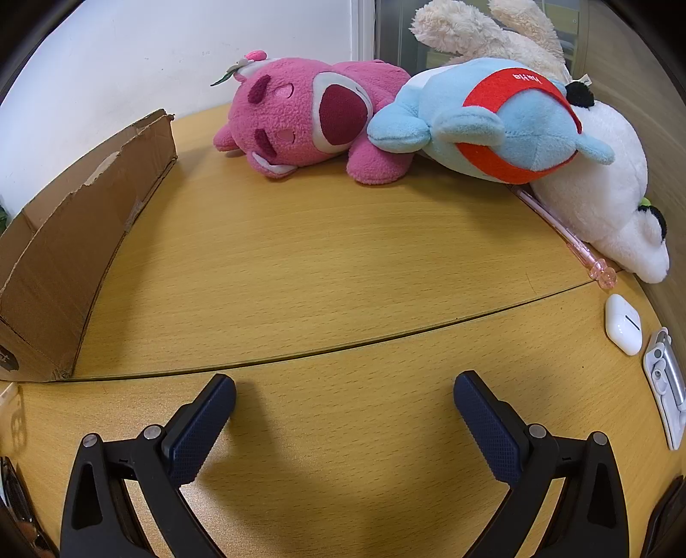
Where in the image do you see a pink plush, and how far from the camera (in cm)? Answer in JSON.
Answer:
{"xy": [313, 116], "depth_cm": 17.0}

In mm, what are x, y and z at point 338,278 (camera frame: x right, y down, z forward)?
(-3, -10, 143)

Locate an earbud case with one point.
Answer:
[623,324]

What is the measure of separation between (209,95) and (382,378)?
33.53 inches

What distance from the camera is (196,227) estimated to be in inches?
6.90

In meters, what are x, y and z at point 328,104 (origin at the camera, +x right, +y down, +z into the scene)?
(-0.013, -0.153, 0.169)

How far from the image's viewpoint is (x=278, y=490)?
81 millimetres

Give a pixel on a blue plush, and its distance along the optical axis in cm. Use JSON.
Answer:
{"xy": [493, 125], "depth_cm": 10.7}

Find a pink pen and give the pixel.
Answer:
[570,236]

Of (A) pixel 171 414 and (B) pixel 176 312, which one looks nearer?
(A) pixel 171 414

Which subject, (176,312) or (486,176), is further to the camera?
(486,176)

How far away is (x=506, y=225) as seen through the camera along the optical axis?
6.92 inches

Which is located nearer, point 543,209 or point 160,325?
point 160,325

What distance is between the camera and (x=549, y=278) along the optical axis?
0.144 m

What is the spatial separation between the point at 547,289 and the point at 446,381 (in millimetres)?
105

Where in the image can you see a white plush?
(600, 189)

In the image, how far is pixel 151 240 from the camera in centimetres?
17.0

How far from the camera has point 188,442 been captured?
6.2cm

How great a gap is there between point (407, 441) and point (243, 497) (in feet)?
0.235

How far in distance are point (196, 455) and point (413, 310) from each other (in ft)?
0.378

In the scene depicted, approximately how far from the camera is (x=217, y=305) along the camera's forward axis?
0.436ft

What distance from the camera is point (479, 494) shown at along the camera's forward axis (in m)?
0.076
